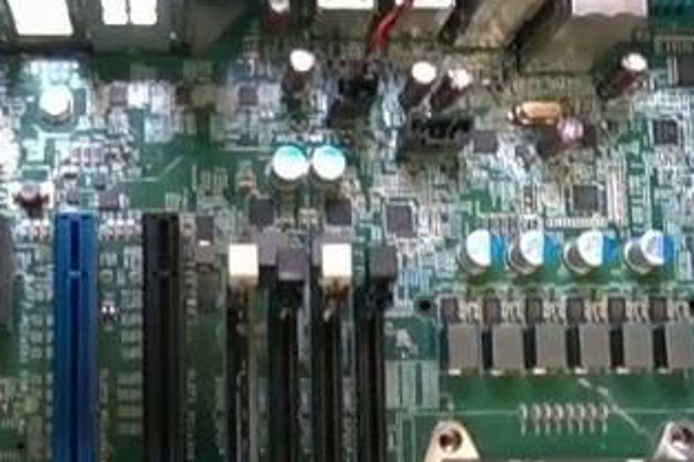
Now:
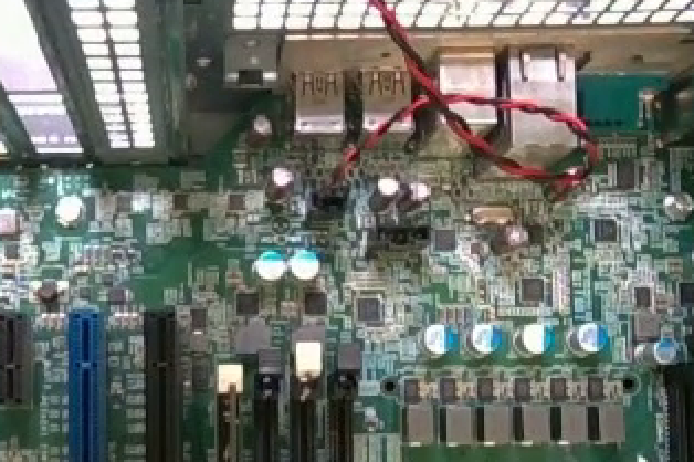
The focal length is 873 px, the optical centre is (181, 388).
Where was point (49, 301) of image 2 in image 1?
[31, 207]
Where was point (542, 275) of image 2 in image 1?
[596, 181]
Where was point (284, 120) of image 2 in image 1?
[302, 4]
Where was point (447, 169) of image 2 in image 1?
[486, 61]
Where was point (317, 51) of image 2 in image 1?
out of view
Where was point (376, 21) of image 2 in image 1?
out of view
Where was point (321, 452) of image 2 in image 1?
[347, 380]
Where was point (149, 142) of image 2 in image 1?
[150, 19]
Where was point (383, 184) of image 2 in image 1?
[418, 70]
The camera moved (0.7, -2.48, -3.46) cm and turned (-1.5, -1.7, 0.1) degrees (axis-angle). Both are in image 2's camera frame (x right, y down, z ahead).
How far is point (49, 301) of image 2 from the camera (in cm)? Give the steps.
Match in image 1: (31, 207)
Lens distortion: small
Corrected for the turn = (31, 207) rotated by (1.5, 1.7, -0.1) degrees = (56, 184)
Shift in y = 184 - 301 = -117 px
Pixels from centre = 184 - 388 = -204 px
Depth = (focal length * move down - pixels from centre * move ahead) / shift = (873 * (-2.48) - (-204) * (-3.46)) / (-117) = (-2165.04 - 705.84) / (-117) = -2870.88 / (-117) = 24.5 cm
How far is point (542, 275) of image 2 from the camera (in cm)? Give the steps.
Match in image 1: (596, 181)
Lens distortion: small
Corrected for the turn = (596, 181) rotated by (1.5, 1.7, -0.1) degrees = (631, 153)
Shift in y = 153 - 275 = -122 px
Pixels from centre = 153 - 388 = -235 px
Depth = (focal length * move down - pixels from centre * move ahead) / shift = (873 * (-2.48) - (-235) * (-3.46)) / (-122) = (-2165.04 - 813.1) / (-122) = -2978.14 / (-122) = 24.4 cm
